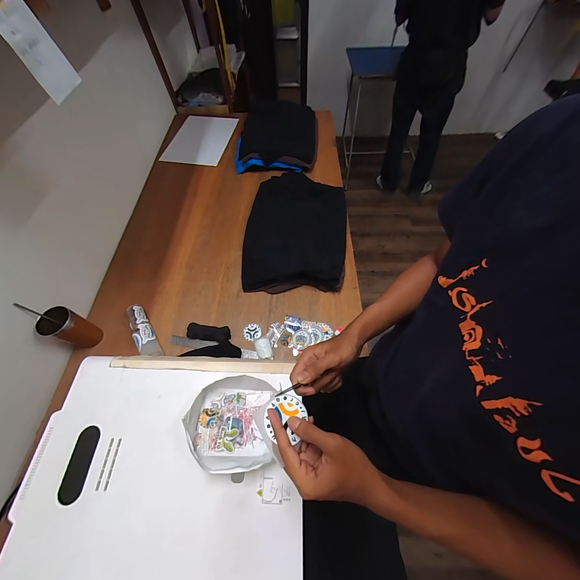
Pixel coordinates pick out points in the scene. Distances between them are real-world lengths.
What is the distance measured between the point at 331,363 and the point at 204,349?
0.488 m

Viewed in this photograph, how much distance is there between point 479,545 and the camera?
0.266m

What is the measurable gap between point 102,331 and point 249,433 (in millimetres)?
597

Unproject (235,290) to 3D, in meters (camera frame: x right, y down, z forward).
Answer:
(-0.186, 0.001, 0.841)

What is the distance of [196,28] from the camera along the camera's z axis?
1.426 m

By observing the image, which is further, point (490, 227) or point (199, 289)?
point (199, 289)

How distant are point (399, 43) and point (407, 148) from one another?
73.6cm

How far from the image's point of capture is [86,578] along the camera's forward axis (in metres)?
0.399

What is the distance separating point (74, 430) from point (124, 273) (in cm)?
58.6

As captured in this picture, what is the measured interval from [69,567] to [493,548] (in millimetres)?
622

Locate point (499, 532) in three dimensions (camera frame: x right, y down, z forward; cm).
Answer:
(22.7, 26.3, 26.9)

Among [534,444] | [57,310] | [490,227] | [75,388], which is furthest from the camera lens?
[57,310]

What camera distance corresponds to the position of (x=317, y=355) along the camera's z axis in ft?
1.272

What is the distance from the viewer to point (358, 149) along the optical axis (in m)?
2.350

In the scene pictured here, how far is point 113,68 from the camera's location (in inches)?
41.62

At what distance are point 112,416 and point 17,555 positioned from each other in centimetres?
22.1

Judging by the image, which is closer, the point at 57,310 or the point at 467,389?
the point at 467,389

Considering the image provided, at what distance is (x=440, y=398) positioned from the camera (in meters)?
0.309

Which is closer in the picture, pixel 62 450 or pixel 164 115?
pixel 62 450

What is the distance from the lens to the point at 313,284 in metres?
0.842

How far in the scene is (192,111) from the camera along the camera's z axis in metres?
1.371

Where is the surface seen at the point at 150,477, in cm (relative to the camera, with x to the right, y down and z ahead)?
(-26.1, 34.9, 46.0)

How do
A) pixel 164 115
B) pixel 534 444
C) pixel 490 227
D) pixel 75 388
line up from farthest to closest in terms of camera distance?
pixel 164 115 → pixel 75 388 → pixel 490 227 → pixel 534 444
